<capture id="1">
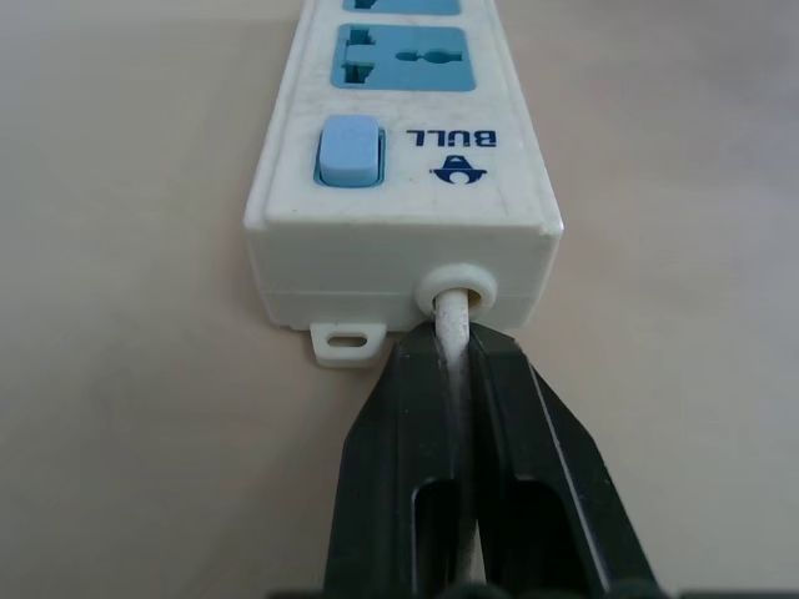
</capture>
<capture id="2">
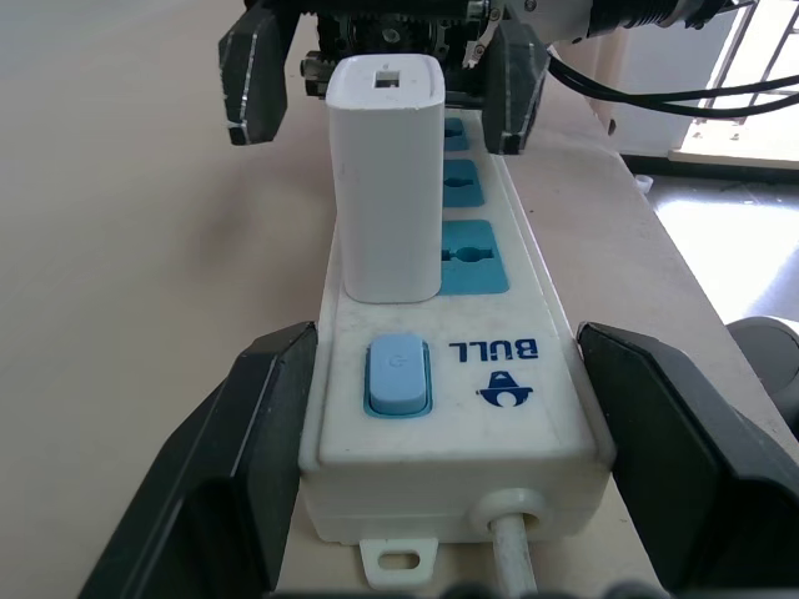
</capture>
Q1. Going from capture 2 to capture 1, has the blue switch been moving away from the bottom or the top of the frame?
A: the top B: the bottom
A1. B

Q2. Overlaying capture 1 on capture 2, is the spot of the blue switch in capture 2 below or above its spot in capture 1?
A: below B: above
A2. A

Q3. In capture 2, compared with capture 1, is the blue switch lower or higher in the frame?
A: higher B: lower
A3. B

